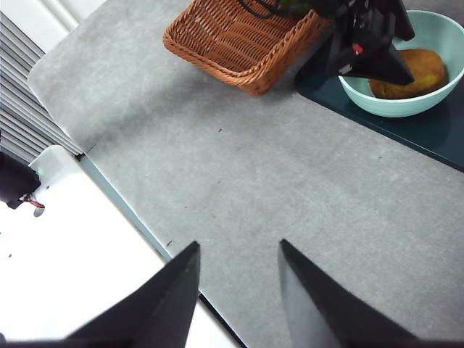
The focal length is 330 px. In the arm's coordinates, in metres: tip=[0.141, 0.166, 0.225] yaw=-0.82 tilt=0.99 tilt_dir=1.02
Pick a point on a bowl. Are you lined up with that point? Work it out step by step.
Bowl: at (406, 108)
Spot straight below the gripper: (324, 326)
Error right in the picture ≈ 0.104 m
Error up in the picture ≈ 0.173 m
Picture right, in the arm's axes = (cos(yaw), sin(yaw)) = (cos(-0.82), sin(-0.82)) = (0.682, -0.731)
Picture up, in the arm's axes = (-sin(yaw), cos(yaw)) = (0.731, 0.682)
Move = error right × picture right + error up × picture up = 0.104 × (0.682, -0.731) + 0.173 × (0.731, 0.682) = (0.197, 0.042) m
Goal = tip + move = (0.141, 0.166) + (0.197, 0.042) = (0.338, 0.208) m
Length of the move = √(0.197² + 0.042²) = 0.201 m
Lined up (within 0.02 m)? 0.201 ≥ 0.02, so no
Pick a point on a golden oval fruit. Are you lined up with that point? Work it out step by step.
Golden oval fruit: at (426, 68)
Spot straight below the gripper: (324, 326)
Error right in the picture ≈ 0.131 m
Error up in the picture ≈ 0.210 m
Picture right, in the arm's axes = (cos(yaw), sin(yaw)) = (cos(-0.82), sin(-0.82)) = (0.682, -0.731)
Picture up, in the arm's axes = (-sin(yaw), cos(yaw)) = (0.731, 0.682)
Move = error right × picture right + error up × picture up = 0.131 × (0.682, -0.731) + 0.210 × (0.731, 0.682) = (0.243, 0.047) m
Goal = tip + move = (0.141, 0.166) + (0.243, 0.047) = (0.384, 0.213) m
Length of the move = √(0.243² + 0.047²) = 0.248 m
Lined up (within 0.02 m)? 0.248 ≥ 0.02, so no
